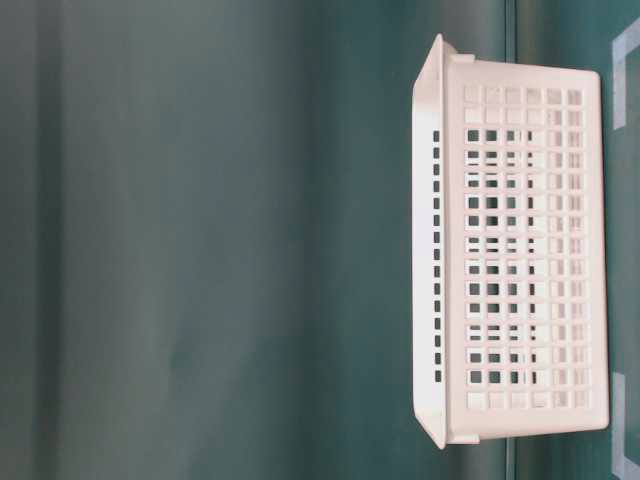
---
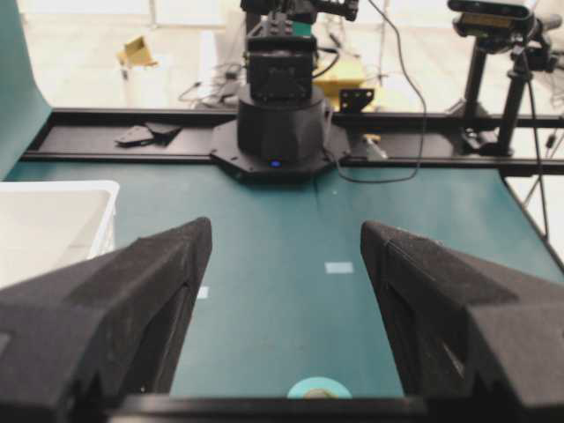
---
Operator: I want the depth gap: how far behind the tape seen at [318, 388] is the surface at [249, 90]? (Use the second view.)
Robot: About 0.307 m.
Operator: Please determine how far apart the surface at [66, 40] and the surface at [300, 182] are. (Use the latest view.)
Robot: About 3.608 m.
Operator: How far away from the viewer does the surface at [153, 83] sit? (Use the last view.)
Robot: About 2.134 m.
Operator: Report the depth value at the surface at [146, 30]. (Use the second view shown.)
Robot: About 3.920 m.
